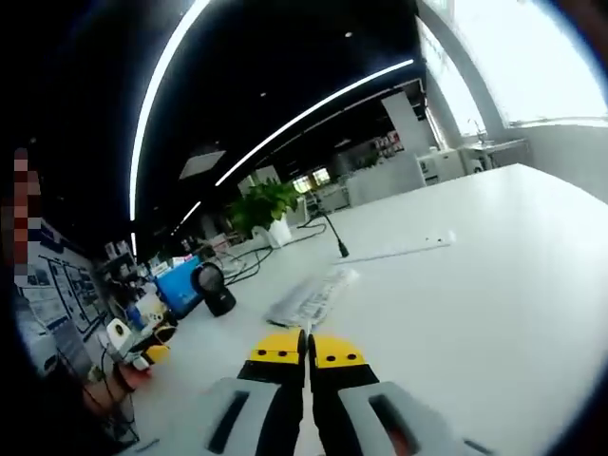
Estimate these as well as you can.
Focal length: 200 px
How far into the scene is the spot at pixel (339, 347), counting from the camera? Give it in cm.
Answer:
I'd say 8.4 centimetres.
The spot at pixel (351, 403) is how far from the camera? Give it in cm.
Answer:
Estimated at 4.5 centimetres.
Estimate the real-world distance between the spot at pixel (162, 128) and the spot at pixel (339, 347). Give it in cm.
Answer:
Somewhere around 343.2 centimetres.
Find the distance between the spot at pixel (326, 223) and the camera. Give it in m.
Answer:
Roughly 0.940 metres.
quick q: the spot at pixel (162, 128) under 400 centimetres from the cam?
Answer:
Yes.
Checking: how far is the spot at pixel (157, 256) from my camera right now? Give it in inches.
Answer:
The spot at pixel (157, 256) sits about 191.5 inches away.
